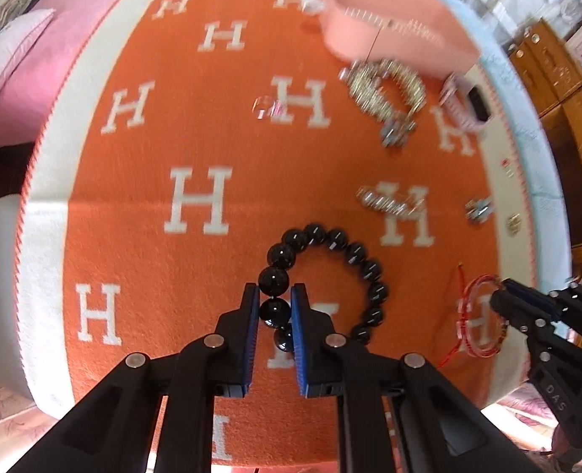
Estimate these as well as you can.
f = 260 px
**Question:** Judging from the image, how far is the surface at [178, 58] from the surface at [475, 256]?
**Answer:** 32.3cm

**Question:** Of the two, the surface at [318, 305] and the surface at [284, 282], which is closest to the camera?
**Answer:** The surface at [284, 282]

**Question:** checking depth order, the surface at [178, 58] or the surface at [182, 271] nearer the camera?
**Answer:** The surface at [182, 271]

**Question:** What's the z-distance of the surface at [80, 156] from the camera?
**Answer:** 16.3cm

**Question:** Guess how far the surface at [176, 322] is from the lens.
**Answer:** 15.3cm

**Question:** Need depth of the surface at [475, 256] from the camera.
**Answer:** 18.1cm

